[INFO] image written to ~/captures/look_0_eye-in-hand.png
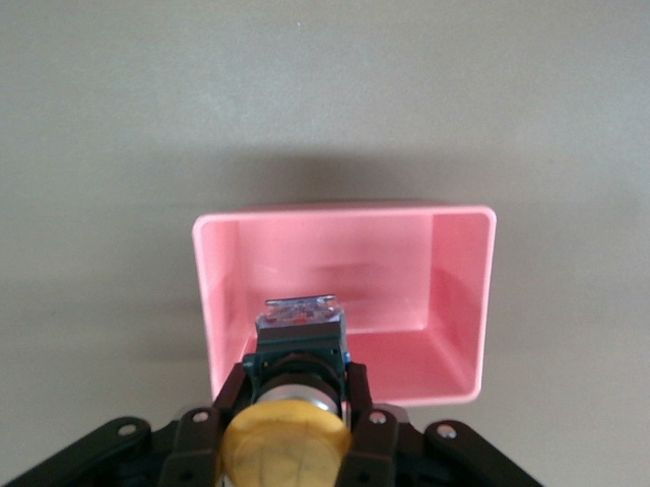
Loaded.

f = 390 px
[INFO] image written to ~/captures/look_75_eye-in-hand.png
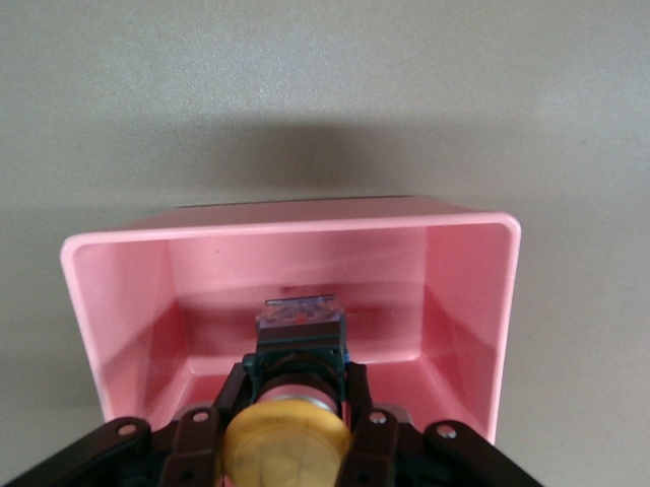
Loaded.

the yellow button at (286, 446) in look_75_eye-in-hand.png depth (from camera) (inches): 4.1
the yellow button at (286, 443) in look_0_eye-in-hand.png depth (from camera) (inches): 4.1
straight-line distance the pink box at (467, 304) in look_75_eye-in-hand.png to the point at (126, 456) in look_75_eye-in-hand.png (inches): 5.2
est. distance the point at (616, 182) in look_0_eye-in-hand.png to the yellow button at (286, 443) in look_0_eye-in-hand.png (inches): 11.0
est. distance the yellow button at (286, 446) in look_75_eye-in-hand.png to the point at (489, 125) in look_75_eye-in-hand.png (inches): 6.6
